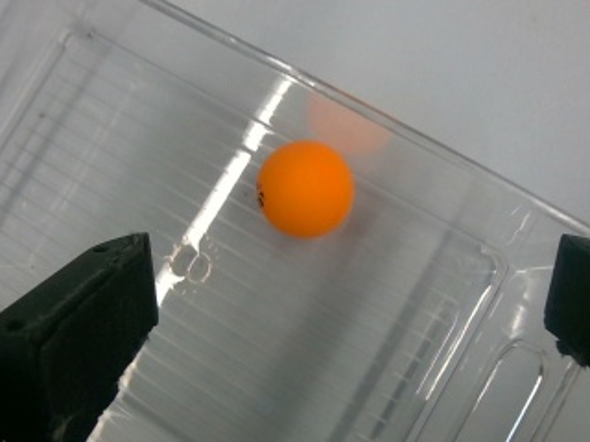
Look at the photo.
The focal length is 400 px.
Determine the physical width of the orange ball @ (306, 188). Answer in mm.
Approximately 40 millimeters.
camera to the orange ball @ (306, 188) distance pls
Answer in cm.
Roughly 15 centimeters from the viewpoint.
